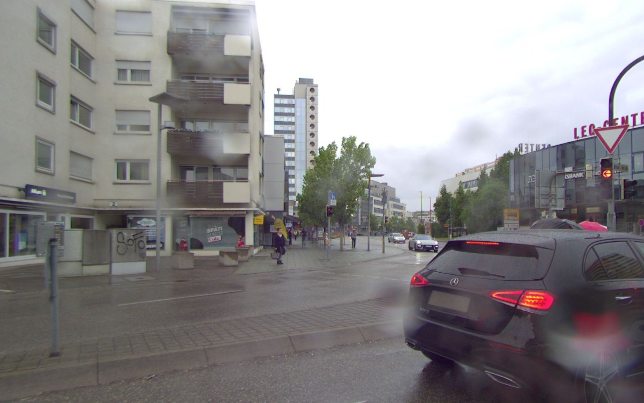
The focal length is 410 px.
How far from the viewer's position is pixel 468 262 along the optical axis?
3.43 metres

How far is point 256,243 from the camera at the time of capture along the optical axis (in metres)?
28.5

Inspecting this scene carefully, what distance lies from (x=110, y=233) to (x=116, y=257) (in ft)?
2.60

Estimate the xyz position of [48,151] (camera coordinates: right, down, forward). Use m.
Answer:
(-12.71, -2.24, 19.22)

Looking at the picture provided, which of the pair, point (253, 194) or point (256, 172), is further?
point (256, 172)

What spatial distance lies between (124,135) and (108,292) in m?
12.7

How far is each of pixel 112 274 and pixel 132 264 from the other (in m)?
0.69

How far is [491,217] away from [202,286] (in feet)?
196

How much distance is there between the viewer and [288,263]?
16.3 metres

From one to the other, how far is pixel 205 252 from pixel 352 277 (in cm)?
1439

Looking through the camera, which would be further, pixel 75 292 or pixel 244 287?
pixel 244 287

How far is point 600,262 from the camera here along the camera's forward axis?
3.33 metres

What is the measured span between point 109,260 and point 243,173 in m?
13.1

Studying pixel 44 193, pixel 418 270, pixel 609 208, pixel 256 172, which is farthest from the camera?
pixel 609 208

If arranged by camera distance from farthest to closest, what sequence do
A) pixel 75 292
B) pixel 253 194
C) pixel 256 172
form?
pixel 256 172 > pixel 253 194 > pixel 75 292

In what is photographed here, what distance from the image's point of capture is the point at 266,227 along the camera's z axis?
33639 mm

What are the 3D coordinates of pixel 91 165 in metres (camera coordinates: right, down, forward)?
(-13.08, -1.95, 23.34)

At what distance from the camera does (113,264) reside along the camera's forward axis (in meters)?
13.7

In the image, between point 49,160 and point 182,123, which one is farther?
point 182,123

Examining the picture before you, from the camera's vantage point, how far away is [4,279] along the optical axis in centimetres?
1071

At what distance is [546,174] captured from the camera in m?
27.5

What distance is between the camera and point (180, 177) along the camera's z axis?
76.6ft

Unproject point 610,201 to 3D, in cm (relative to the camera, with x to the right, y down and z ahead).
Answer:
(3399, 4, 4735)
